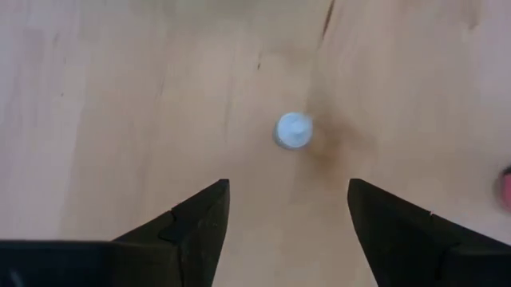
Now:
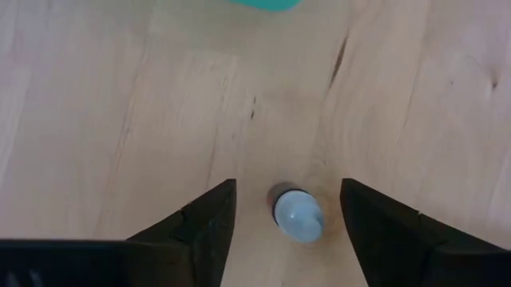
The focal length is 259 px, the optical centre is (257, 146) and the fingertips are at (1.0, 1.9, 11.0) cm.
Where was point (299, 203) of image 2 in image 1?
[296, 120]
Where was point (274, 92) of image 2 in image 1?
[274, 48]
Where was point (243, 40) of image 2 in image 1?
[246, 8]
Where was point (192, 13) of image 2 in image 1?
out of view
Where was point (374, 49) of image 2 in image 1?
[359, 4]
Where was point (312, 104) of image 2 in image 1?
[307, 55]
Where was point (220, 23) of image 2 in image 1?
out of view
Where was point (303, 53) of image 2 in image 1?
[297, 14]
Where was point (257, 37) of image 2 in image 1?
[258, 5]
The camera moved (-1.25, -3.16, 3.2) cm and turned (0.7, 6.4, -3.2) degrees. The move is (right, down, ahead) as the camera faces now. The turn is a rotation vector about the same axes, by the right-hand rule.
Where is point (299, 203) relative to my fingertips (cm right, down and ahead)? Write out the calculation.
In image 1: (296, 120)
Lens distortion: small
Corrected for the turn = (296, 120) rotated by (-0.7, -6.4, 3.2) degrees = (268, 125)
Shift in y = 125 − 203 = -78 px
Pixels from centre = 125 − 146 = -21 px
Depth = (focal length × move down − pixels from centre × move ahead) ÷ shift = (259 × (-3.16) − (-21) × 3.2) ÷ (-78) = (-818.44 − (-67.2)) ÷ (-78) = -751.24 ÷ (-78) = 9.6 cm
Right of the camera = (x − centre x) × depth ÷ focal length = (299 − 257) × 9.6 ÷ 259 = 1.6 cm
Down from the camera = (y − centre y) × depth ÷ focal length = (203 − 146) × 9.6 ÷ 259 = 2.1 cm
Offset = (right, down, depth) − fingertips = (1.6, 2.1, 9.6) − (1.0, 1.9, 11.0) = (0.6, 0.2, -1.4) cm
Is that point where the fingertips would close? yes
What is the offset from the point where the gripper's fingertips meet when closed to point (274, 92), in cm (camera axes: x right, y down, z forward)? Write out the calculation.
In image 1: (274, 48)
Lens distortion: small
Corrected for the turn = (274, 48) rotated by (-0.7, -6.4, 3.2) degrees = (250, 52)
Shift in y = 52 − 92 = -40 px
Pixels from centre = 52 − 146 = -94 px
Depth = (focal length × move down − pixels from centre × move ahead) ÷ shift = (259 × (-3.16) − (-94) × 3.2) ÷ (-40) = (-818.44 − (-300.8)) ÷ (-40) = -517.64 ÷ (-40) = 12.9 cm
Right of the camera = (x − centre x) × depth ÷ focal length = (274 − 257) × 12.9 ÷ 259 = 0.8 cm
Down from the camera = (y − centre y) × depth ÷ focal length = (92 − 146) × 12.9 ÷ 259 = -2.7 cm
Offset = (right, down, depth) − fingertips = (0.8, -2.7, 12.9) − (1.0, 1.9, 11.0) = (-0.2, -4.6, 1.9) cm
Is that point where the fingertips would close? no
